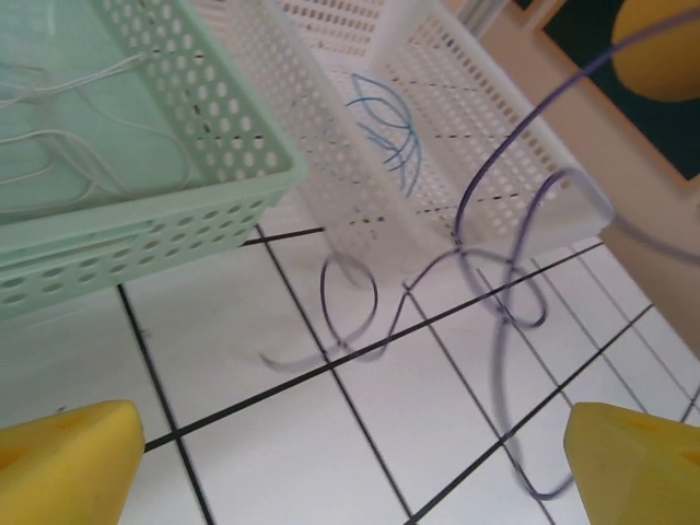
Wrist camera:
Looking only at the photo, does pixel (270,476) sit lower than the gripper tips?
Yes.
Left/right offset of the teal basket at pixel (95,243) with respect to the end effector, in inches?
Roughly 4.2in left for the teal basket at pixel (95,243).
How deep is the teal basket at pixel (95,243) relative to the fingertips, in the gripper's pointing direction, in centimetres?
Roughly 9.6cm ahead of the tips.
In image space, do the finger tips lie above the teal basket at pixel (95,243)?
No.
